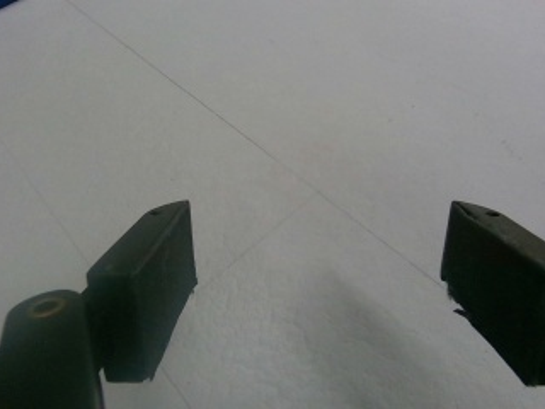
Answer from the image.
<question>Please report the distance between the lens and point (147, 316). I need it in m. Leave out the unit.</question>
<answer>0.071</answer>
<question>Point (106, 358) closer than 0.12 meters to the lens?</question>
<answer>yes</answer>
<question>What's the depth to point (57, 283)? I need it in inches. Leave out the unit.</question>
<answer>5.9</answer>
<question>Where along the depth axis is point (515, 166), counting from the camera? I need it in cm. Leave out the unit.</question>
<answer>17.0</answer>
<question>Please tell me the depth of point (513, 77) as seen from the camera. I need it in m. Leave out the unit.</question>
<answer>0.207</answer>
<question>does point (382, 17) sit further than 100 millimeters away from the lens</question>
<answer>yes</answer>
